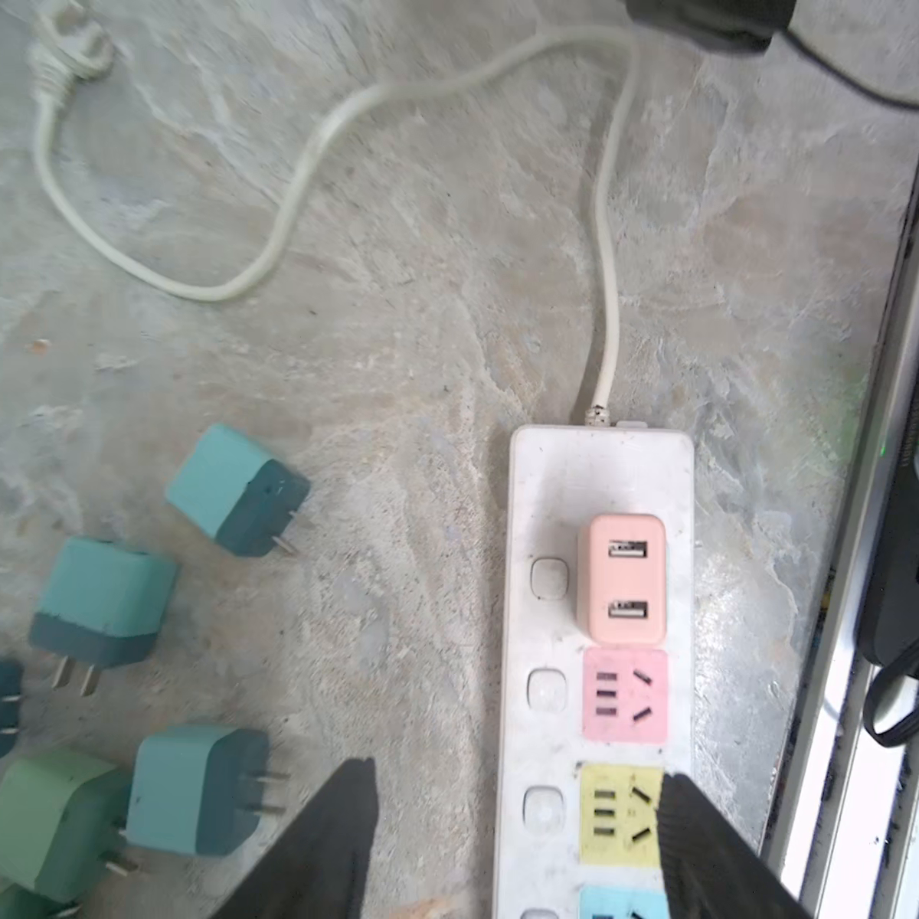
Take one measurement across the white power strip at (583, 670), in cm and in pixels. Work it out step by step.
True span ≈ 7.7 cm
Edge pixels: (502, 668), (693, 674)
Span in pixels = √((693 − 502)² + (674 − 668)²) = 191 px
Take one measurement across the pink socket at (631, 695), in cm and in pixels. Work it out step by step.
True span ≈ 3.4 cm
Edge pixels: (583, 695), (667, 696)
Span in pixels = √((667 − 583)² + (696 − 695)²) = 84 px
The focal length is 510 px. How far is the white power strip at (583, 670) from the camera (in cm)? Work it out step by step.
Distance = focal length × true span / span in pixels = 510 × 7.7 / 191 = 20.6 cm
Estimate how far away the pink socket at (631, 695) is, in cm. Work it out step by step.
Distance = focal length × true span / span in pixels = 510 × 3.4 / 84 = 20.6 cm
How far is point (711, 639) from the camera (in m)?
0.238
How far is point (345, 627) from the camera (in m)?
0.243
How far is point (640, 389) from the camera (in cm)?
25.2
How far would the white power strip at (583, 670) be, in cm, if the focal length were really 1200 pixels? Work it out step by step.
Distance = focal length × true span / span in pixels = 1200 × 7.7 / 191 = 48.4 cm
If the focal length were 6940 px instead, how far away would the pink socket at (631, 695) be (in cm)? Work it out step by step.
Distance = focal length × true span / span in pixels = 6940 × 3.4 / 84 = 280.9 cm
